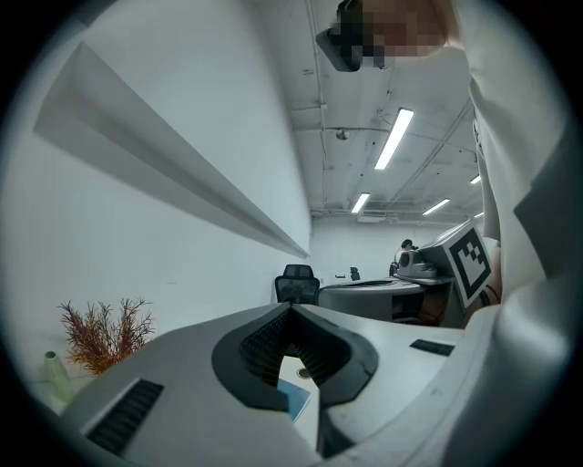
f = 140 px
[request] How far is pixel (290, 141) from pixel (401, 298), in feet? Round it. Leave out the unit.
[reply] 6
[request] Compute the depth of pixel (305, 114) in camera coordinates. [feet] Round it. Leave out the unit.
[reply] 5
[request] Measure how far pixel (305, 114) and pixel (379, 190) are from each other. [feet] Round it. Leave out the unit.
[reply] 11
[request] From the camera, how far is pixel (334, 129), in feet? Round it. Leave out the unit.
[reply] 5
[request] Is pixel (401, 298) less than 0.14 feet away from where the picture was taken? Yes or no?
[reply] no
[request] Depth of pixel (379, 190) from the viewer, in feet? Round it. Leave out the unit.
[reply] 12
